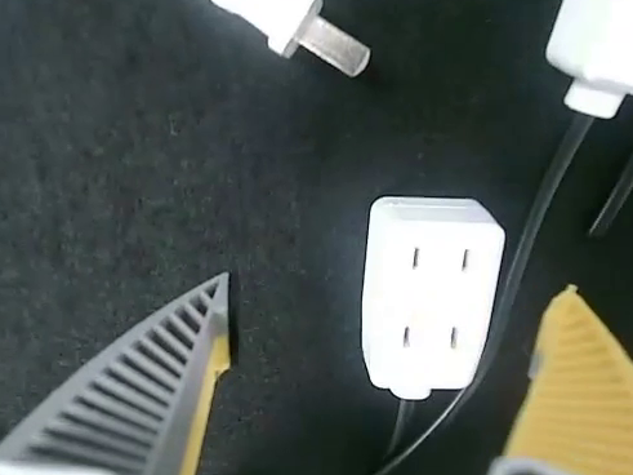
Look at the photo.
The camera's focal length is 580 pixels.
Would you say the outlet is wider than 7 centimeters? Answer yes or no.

no

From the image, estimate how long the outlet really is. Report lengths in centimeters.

5.4 centimeters

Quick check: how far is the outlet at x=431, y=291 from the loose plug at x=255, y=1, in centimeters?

7.9 centimeters

